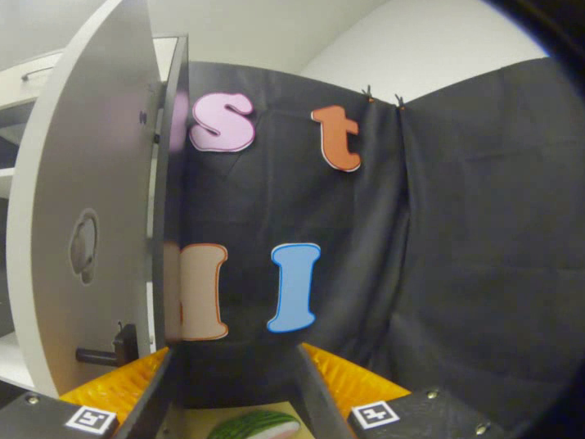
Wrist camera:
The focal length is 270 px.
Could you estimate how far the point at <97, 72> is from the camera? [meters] About 0.109 meters.
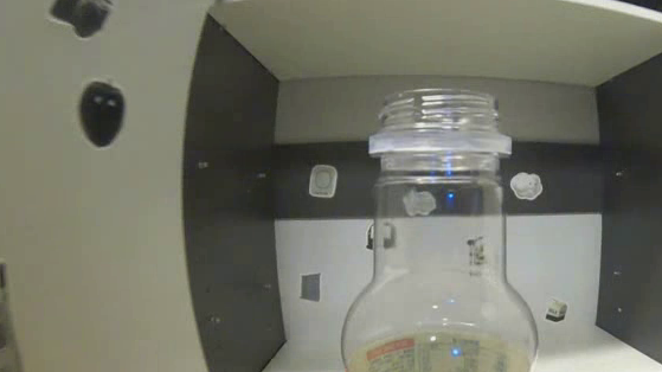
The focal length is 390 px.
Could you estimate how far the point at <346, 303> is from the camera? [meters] About 0.491 meters.
